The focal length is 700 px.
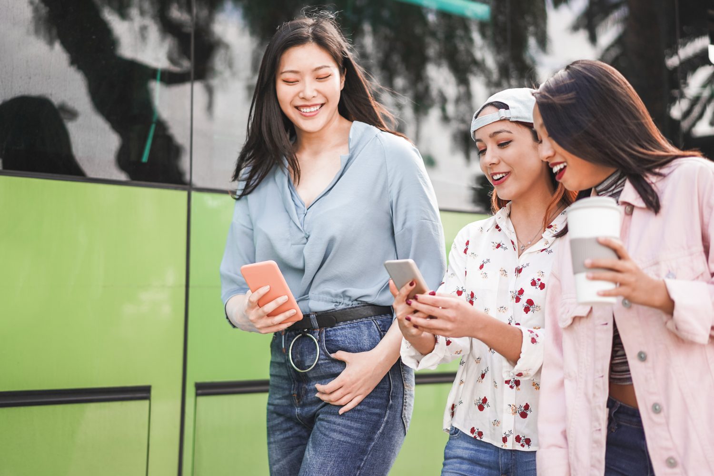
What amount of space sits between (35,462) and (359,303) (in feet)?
4.71

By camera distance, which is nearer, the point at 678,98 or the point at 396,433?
the point at 396,433

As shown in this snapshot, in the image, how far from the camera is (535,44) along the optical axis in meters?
3.78

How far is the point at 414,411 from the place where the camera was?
3416 millimetres

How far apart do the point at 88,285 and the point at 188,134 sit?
0.74 m

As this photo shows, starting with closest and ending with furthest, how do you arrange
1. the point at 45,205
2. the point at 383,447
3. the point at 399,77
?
1. the point at 383,447
2. the point at 45,205
3. the point at 399,77

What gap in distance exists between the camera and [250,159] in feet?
7.78

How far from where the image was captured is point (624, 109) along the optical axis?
63.7 inches

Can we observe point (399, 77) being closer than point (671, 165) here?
No

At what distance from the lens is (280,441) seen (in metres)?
2.15

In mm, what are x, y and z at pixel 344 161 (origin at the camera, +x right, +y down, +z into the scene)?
(-38, -239, 2199)

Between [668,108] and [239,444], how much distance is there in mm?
2922

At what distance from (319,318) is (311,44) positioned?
863 millimetres

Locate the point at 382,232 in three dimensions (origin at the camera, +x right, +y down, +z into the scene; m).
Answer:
(0.08, -0.02, 2.15)

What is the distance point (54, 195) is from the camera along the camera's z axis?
268 centimetres

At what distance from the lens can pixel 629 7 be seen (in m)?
3.93

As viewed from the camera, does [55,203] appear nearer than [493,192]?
No

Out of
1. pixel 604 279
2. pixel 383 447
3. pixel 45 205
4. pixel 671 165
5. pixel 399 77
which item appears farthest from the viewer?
pixel 399 77

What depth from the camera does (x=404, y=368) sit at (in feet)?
7.07

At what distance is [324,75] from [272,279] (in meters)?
0.70

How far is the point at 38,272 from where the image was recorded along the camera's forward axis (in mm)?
2619

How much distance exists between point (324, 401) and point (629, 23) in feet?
9.81

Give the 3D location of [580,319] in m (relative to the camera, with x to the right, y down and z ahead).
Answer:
(0.53, 0.20, 1.68)
